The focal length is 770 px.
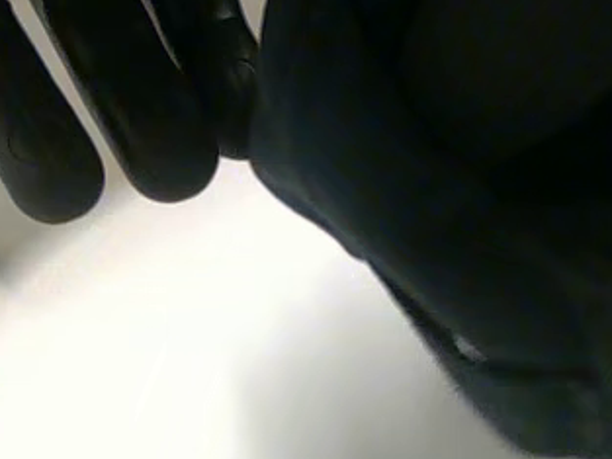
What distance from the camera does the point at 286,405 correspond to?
0.935 ft

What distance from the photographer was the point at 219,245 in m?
0.448

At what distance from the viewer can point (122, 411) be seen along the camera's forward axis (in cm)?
35.2

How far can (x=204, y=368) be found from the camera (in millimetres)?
342

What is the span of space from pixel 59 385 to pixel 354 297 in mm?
193

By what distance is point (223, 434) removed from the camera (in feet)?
0.958

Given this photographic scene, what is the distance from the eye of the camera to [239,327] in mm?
355

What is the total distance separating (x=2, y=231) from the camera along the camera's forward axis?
2.095 feet

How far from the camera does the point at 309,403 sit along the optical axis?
279mm

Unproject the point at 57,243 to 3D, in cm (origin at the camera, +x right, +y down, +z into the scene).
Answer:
(-21.4, 1.2, 64.8)

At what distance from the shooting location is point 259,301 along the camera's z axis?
1.193 feet

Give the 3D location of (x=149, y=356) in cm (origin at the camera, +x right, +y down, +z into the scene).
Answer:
(-7.9, 6.4, 38.3)

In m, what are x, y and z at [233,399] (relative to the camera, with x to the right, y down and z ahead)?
(-0.029, 0.068, 0.308)
